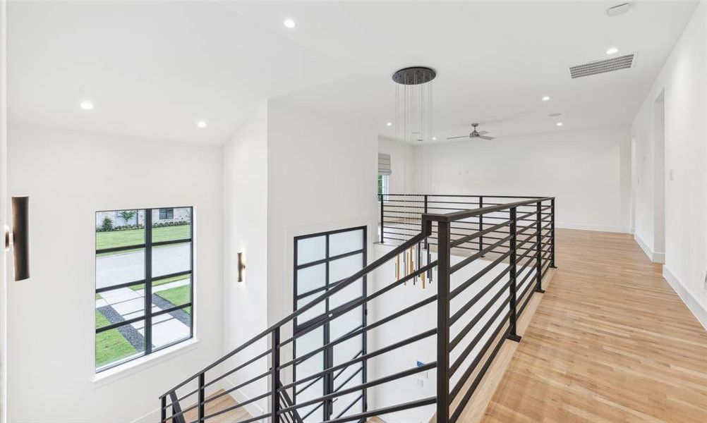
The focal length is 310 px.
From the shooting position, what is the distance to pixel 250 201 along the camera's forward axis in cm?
532

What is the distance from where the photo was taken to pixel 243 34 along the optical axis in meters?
3.45

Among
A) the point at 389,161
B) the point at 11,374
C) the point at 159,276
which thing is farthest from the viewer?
the point at 389,161

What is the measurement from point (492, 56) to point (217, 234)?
5.44m

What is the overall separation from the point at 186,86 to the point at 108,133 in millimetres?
1695

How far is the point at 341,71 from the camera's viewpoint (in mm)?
4359

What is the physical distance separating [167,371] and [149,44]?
16.8 feet

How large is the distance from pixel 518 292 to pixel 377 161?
13.9 feet

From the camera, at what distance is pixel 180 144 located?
18.1 feet

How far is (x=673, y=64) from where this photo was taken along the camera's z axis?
11.9ft

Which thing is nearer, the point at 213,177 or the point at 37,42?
the point at 37,42

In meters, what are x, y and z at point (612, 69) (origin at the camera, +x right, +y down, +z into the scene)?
(3.56, -1.96, 4.26)

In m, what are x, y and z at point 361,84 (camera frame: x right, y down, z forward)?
(0.13, -1.99, 4.87)

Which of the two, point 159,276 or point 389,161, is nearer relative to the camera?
point 159,276

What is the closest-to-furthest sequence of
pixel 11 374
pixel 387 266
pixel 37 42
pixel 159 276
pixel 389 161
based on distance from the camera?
1. pixel 37 42
2. pixel 11 374
3. pixel 159 276
4. pixel 387 266
5. pixel 389 161

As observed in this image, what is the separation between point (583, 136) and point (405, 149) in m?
5.21

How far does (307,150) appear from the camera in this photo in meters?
5.62

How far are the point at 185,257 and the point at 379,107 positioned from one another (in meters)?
4.65

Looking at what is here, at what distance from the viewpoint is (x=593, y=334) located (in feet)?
8.46

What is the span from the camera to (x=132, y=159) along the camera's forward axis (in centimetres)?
500

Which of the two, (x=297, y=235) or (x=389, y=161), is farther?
(x=389, y=161)

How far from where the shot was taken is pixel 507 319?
93.9 inches

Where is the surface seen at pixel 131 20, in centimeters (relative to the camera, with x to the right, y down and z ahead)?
(-221, -190, 308)
